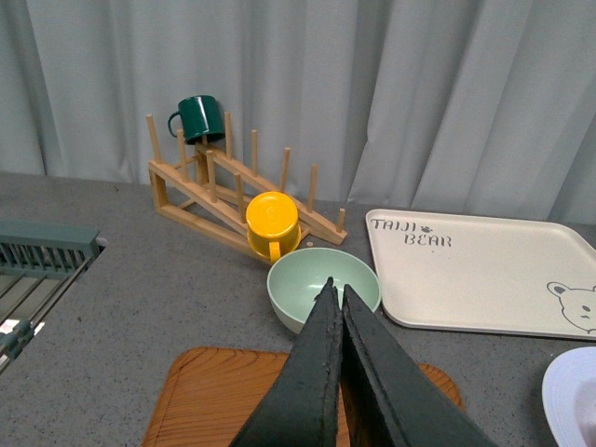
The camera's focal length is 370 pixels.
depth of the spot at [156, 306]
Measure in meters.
0.475 m
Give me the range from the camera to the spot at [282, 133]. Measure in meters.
0.670 m
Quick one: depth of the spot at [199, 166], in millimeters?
693 mm
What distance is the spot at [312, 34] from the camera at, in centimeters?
57.1 cm
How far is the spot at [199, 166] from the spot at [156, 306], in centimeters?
30.8 cm
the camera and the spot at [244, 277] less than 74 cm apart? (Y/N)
Y
